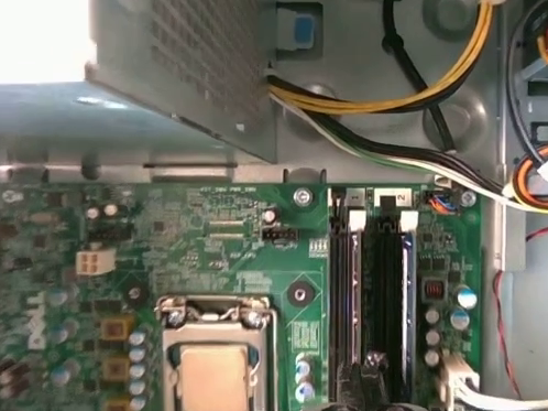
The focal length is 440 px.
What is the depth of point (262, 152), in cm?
16.9
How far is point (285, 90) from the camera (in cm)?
17.8
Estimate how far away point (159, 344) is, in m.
0.194
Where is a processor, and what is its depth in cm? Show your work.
Position in the image: (215, 376)
Opposite edges: (177, 382), (249, 382)
Span in pixels = 249 - 177 = 72 px
Physical span ≈ 3.2 cm
Distance = focal length × physical span / span in pixels = 440 × 3.2 / 72 = 19.6 cm
